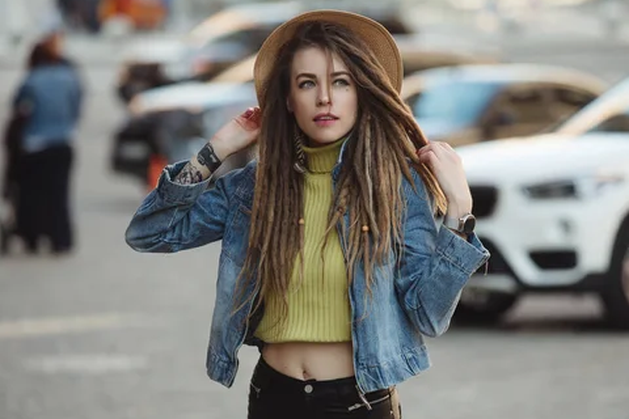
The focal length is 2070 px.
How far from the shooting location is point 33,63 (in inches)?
658

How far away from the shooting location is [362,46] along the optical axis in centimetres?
458

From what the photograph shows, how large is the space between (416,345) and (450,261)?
240 mm

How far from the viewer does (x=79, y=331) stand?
12098mm

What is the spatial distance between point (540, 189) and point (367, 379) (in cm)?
747

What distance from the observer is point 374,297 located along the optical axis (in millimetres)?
4511

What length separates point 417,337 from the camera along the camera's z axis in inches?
182

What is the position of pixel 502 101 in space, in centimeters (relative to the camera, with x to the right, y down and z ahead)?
(154, -89, 1700)

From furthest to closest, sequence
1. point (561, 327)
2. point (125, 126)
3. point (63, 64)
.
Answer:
point (125, 126) → point (63, 64) → point (561, 327)

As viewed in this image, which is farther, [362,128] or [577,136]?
[577,136]

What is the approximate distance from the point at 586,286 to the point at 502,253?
1.68ft

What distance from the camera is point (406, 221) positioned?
15.0 feet

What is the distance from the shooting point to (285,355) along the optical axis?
4599mm

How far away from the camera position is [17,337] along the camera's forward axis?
11874 mm

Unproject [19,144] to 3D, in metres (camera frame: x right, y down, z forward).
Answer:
(-2.38, -0.52, 16.69)

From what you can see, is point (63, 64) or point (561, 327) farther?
point (63, 64)

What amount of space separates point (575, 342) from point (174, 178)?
7.23m

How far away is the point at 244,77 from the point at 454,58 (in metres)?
3.30

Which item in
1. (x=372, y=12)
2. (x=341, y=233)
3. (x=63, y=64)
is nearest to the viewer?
(x=341, y=233)

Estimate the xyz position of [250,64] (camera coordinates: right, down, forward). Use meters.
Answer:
(-0.77, -1.75, 25.13)

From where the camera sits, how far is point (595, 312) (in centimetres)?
1325

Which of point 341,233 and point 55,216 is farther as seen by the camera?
point 55,216

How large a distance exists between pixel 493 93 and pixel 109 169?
634 cm
